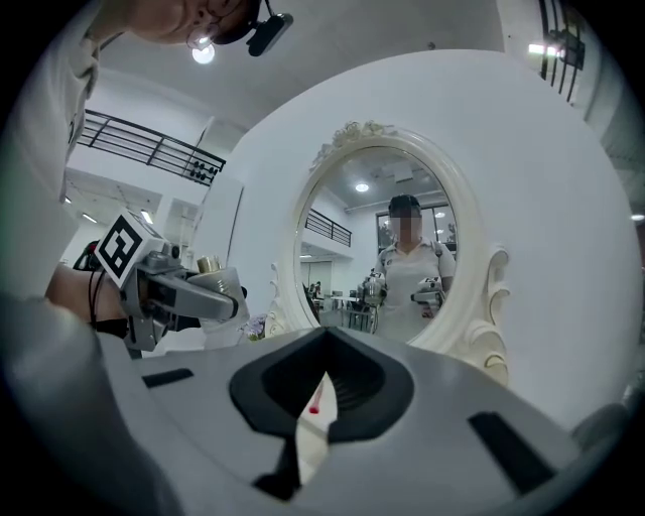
1. Depth of the spot at pixel (440, 285) from the viewer? A rough figure will do. Answer in a sentence.
Along the camera's viewing axis, the spot at pixel (440, 285) is 24cm out.
2. Depth of the spot at pixel (278, 189) from the viewer? A rough figure will do. Answer in a sentence.
Along the camera's viewing axis, the spot at pixel (278, 189) is 68cm out.
3. Depth of the spot at pixel (310, 133) from the viewer? A rough figure will do. Answer in a sentence.
Along the camera's viewing axis, the spot at pixel (310, 133) is 60cm out.
